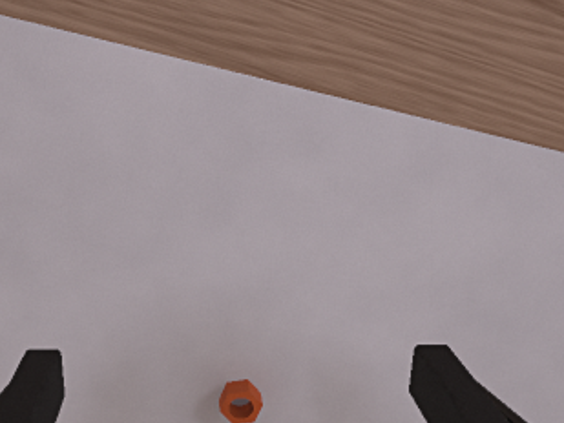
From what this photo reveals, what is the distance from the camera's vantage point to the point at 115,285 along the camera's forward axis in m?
0.222

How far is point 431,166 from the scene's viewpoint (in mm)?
224

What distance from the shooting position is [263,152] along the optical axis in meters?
0.212

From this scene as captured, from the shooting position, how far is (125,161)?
0.674 ft

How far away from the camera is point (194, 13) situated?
0.193 m

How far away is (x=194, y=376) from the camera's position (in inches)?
9.48

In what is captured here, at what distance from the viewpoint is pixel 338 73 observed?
208 millimetres

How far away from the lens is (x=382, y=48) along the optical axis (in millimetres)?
207
